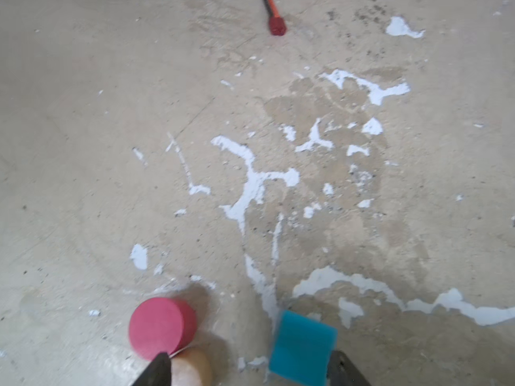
Q: When the wrist drifts right in the image from above the teal block at (303, 350), is it going away from or toward the tan cylinder at (190, 385)?
1: toward
2: away from
A: 2
Q: Reading the image line by line, starting at the top like a page of text, which of the pink-red cylinder at (161, 327) or the tan cylinder at (190, 385) comes earlier?
1: the tan cylinder
2: the pink-red cylinder
A: 2
Q: Seen by the camera, which item is not farther left, the teal block at (303, 350) or the tan cylinder at (190, 385)?
1: the teal block
2: the tan cylinder
A: 1
Q: Which is nearer to bumping into the top border of the picture: the tan cylinder at (190, 385) or the pink-red cylinder at (161, 327)?
1: the tan cylinder
2: the pink-red cylinder
A: 2
